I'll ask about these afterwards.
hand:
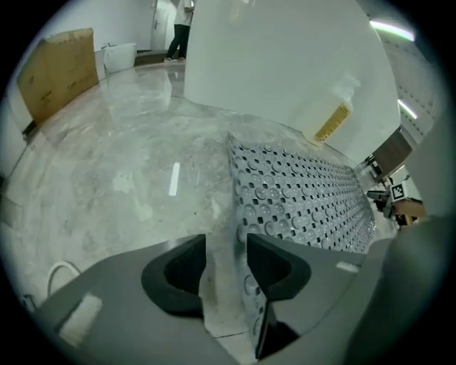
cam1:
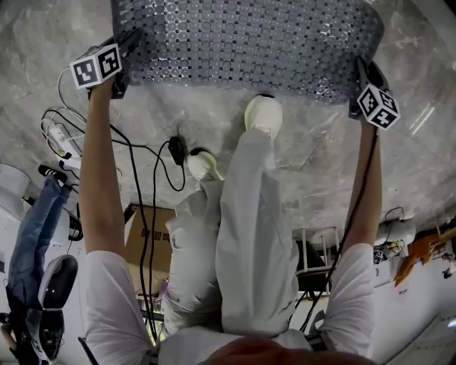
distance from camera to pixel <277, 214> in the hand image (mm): 142
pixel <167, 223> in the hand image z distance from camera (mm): 120
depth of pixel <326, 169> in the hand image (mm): 270
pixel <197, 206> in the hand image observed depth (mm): 140
